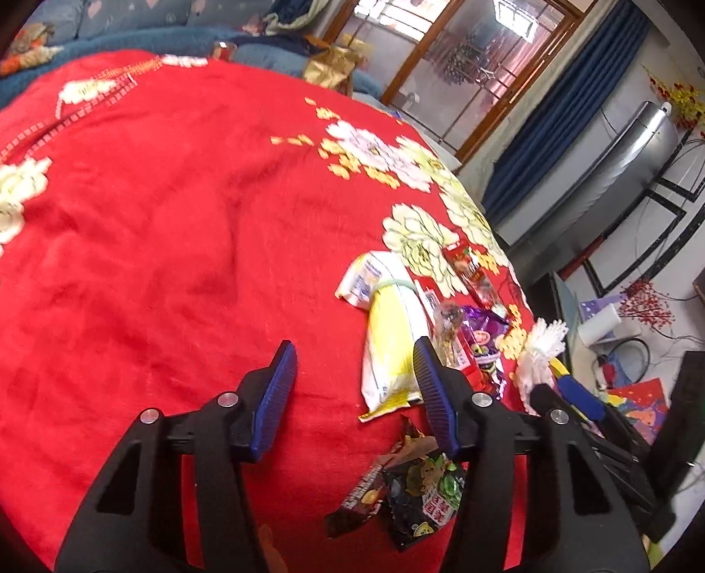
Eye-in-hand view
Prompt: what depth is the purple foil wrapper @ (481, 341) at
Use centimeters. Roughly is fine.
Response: About 18 centimeters.

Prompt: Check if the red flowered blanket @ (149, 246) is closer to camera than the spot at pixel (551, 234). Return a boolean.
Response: True

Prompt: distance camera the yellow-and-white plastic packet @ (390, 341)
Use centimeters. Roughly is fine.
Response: About 14 centimeters.

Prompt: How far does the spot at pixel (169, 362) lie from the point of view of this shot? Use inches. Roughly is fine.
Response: About 4 inches.

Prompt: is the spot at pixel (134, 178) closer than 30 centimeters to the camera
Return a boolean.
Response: True

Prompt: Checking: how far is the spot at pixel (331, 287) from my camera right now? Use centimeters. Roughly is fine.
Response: About 18 centimeters.

